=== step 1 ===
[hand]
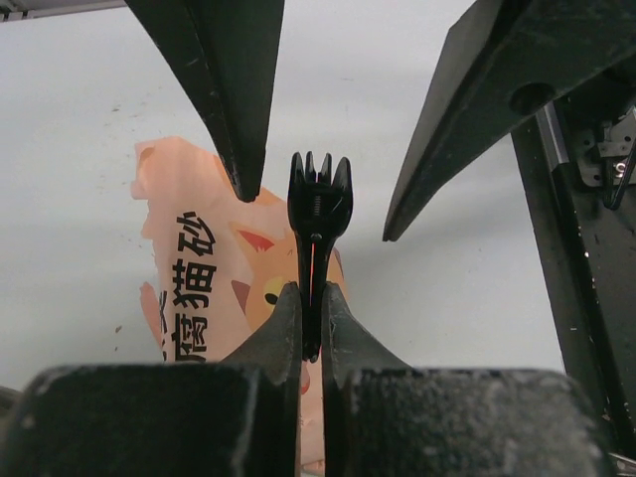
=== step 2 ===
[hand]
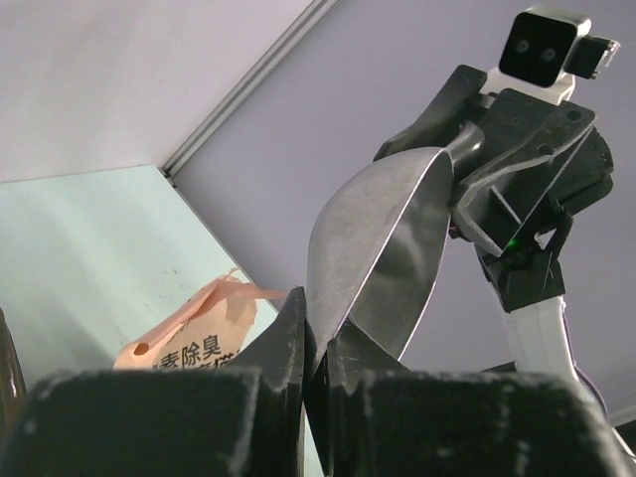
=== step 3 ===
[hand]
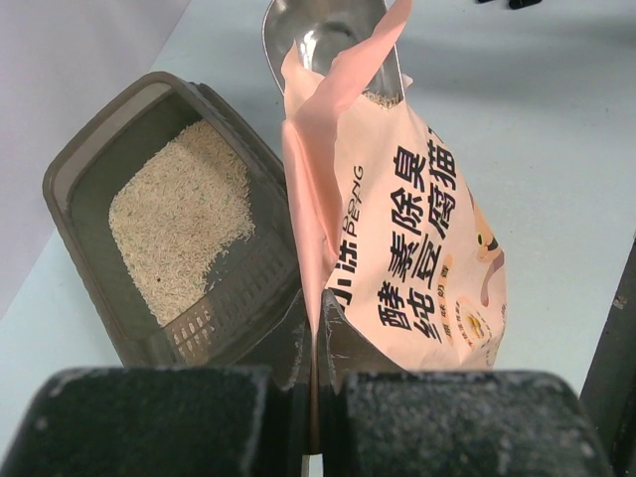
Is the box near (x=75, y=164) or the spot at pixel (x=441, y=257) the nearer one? the spot at pixel (x=441, y=257)
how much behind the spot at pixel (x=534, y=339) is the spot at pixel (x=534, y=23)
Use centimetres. 9.1 centimetres
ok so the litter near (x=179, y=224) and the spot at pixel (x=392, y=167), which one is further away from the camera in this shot the litter near (x=179, y=224)
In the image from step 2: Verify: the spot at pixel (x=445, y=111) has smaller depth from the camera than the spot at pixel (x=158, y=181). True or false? true
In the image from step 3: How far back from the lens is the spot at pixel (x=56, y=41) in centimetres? 51.9 centimetres
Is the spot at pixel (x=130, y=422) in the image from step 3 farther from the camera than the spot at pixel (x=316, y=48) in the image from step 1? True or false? false
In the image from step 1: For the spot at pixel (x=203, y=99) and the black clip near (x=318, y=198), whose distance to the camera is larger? the black clip near (x=318, y=198)
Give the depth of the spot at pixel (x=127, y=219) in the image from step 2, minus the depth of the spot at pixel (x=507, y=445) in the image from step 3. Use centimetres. 67.2 centimetres
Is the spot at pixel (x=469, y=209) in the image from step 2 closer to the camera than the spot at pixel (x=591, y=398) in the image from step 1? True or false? true
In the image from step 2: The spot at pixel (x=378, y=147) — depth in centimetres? 81.5 centimetres
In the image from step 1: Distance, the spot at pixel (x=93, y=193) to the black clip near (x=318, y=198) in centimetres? 41.1 centimetres
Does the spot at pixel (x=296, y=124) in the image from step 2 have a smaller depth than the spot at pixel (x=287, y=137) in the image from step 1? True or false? false
